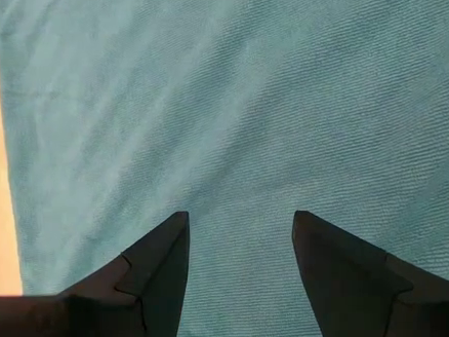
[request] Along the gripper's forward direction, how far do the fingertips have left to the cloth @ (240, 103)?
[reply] 61 mm.
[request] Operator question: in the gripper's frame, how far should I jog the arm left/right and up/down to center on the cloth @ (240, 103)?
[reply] 1 mm to the right and 31 mm up.
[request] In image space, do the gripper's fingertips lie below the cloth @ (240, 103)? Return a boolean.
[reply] True.
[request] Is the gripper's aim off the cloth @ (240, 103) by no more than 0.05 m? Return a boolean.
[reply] True
